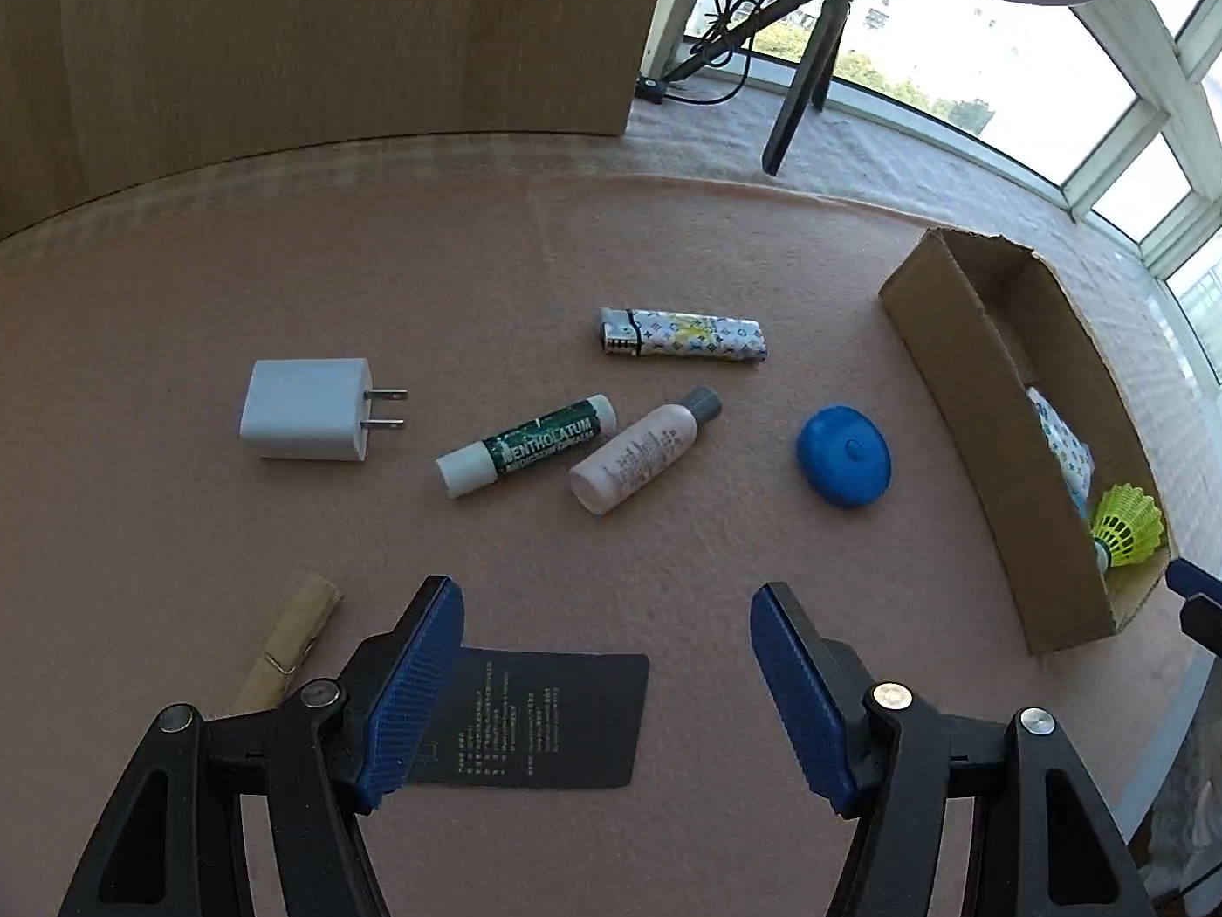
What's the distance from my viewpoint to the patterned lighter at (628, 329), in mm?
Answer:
about 233 mm
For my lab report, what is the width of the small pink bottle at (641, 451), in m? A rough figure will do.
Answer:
about 0.02 m
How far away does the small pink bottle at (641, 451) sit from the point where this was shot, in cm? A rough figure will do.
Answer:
about 20 cm
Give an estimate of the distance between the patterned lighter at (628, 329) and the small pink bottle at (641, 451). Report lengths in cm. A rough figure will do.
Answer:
about 6 cm
